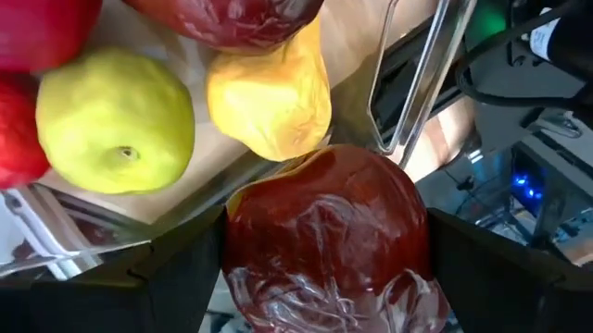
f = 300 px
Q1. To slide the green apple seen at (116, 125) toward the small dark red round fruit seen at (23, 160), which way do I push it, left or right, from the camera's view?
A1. left

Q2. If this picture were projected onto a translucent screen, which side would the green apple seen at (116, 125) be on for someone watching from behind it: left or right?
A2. right

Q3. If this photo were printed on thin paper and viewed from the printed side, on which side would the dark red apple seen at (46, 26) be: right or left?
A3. left

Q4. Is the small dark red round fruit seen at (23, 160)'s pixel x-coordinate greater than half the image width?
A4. no

